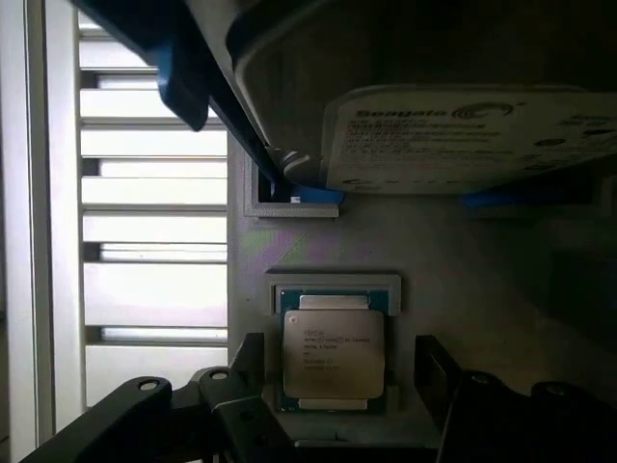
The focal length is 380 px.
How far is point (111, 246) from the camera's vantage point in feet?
0.590

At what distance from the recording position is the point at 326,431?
6.82 inches

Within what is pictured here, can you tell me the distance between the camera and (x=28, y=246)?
17.7cm

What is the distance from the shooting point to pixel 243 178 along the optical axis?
17.0 centimetres

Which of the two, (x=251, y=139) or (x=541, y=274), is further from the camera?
(x=541, y=274)

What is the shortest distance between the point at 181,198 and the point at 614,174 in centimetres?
16.9

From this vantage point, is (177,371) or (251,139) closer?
(251,139)

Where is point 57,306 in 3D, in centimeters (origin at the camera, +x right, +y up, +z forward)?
(-12.0, -3.4, 18.0)

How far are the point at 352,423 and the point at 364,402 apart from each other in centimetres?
2.1

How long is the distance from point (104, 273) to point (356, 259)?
11.9 centimetres

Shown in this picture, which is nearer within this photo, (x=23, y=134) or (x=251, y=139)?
(x=251, y=139)

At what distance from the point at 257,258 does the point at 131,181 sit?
0.231 feet

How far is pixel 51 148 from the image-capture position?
6.97 inches

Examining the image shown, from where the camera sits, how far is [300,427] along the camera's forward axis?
0.172 m

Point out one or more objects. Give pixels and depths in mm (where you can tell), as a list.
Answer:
- grey holder (391, 283): 159 mm
- hard drive (463, 135)
- cpu (333, 352): 158 mm

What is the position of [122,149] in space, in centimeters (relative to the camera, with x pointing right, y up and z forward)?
(-8.7, 4.1, 17.7)

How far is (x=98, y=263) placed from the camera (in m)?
0.179

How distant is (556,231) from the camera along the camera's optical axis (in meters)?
0.166
